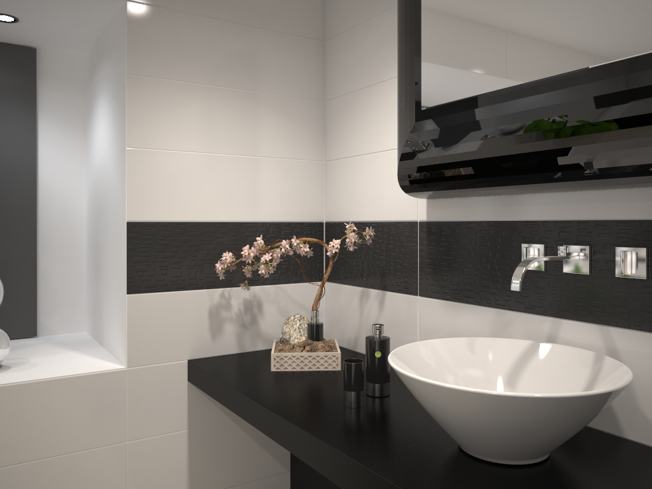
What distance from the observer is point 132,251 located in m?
2.16

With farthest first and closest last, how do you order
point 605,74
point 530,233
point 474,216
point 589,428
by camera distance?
point 474,216, point 530,233, point 589,428, point 605,74

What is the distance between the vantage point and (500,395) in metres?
1.11

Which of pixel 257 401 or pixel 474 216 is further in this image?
pixel 474 216

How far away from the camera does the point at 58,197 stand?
2790mm

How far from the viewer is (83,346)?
8.29 feet

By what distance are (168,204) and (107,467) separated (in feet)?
3.33

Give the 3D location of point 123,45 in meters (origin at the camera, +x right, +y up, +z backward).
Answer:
(-0.78, 0.69, -2.17)

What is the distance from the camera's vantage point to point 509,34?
1.42 metres

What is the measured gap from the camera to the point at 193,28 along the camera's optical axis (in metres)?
2.28

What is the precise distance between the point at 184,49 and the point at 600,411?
6.29 ft

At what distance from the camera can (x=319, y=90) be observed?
103 inches

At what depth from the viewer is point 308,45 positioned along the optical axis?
2.58 meters

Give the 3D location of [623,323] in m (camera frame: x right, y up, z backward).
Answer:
(0.76, -0.25, -1.44)

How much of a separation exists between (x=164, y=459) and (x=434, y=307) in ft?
4.00

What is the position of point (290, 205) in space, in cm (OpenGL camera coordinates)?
(-16, 9, -253)

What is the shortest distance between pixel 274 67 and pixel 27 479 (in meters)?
1.85

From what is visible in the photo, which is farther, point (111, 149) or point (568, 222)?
point (111, 149)

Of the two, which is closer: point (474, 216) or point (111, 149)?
point (474, 216)

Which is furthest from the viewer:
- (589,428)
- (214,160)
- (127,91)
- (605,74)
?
(214,160)

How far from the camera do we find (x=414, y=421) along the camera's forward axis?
1.57 metres

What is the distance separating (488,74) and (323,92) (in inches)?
49.3

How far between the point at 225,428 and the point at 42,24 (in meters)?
1.88
